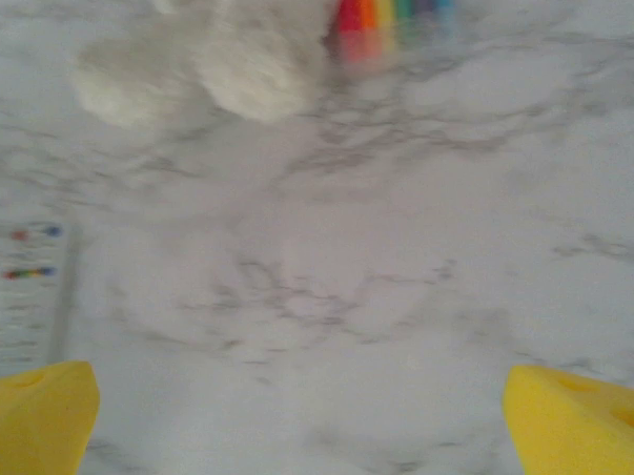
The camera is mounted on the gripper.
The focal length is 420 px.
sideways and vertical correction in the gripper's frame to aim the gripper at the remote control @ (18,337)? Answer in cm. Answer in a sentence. In the gripper's frame, pointing the fingers straight at the remote control @ (18,337) calls for a shift of 20.0 centimetres to the left and 12.1 centimetres down.
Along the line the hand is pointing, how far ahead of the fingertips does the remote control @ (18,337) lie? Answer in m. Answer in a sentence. Moving straight along its axis, the tool tip reaches the level of the remote control @ (18,337) after 0.159 metres.
